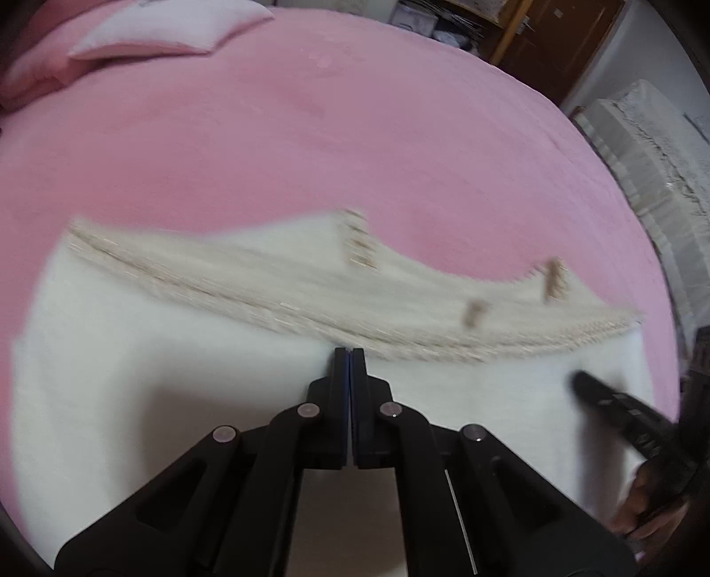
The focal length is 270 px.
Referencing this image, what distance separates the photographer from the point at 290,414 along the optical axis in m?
0.074

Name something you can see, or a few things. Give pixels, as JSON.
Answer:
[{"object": "pink bed", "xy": [310, 133]}, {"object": "large white fleecy garment", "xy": [154, 376]}]

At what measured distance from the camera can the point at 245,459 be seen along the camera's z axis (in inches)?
2.51
